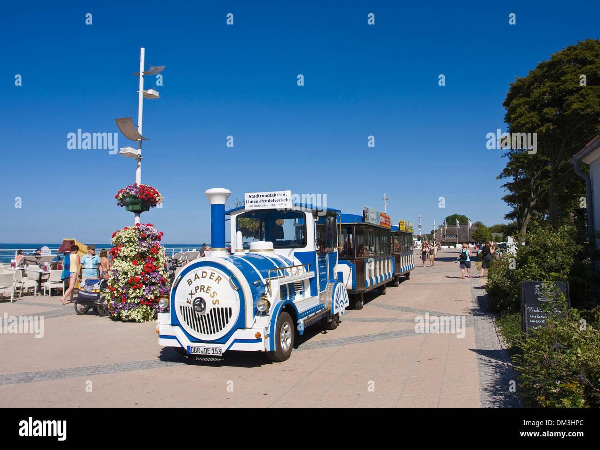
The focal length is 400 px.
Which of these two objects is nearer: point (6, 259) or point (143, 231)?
point (143, 231)

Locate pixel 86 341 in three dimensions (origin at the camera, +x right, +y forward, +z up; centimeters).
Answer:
(-416, 778, -227)

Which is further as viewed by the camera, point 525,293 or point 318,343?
point 318,343

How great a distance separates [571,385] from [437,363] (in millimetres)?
2576

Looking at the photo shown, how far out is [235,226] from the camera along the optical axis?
26.2 feet

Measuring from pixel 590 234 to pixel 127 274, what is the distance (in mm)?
9900

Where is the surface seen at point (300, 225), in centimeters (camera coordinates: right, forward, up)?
(2, 775, -1)

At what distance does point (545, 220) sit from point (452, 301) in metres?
4.34

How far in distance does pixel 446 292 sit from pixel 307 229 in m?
9.15

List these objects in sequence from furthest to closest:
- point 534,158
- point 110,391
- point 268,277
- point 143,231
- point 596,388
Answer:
point 534,158, point 143,231, point 268,277, point 110,391, point 596,388

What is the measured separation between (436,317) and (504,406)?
5706mm

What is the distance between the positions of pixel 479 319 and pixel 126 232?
8.71 metres

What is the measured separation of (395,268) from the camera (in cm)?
1664

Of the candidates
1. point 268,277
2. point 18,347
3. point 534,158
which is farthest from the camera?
point 534,158

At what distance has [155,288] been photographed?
9.85m

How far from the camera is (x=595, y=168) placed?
8.61 metres

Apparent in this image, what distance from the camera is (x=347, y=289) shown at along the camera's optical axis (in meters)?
11.4

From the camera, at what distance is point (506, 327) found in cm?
790

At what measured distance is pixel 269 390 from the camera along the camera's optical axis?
493cm

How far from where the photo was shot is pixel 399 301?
12.9 metres

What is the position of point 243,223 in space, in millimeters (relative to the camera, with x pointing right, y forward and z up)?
(-1137, 7957, 22)

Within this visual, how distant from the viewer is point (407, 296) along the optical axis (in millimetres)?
13910

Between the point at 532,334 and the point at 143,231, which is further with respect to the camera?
the point at 143,231
